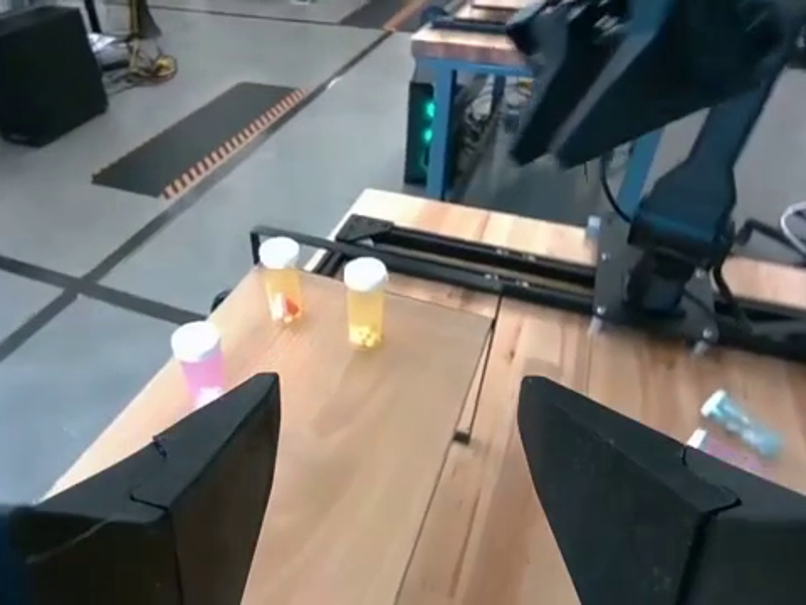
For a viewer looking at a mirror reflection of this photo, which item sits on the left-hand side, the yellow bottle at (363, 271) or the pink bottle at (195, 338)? the yellow bottle
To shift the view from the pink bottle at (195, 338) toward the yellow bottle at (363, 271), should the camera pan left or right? right
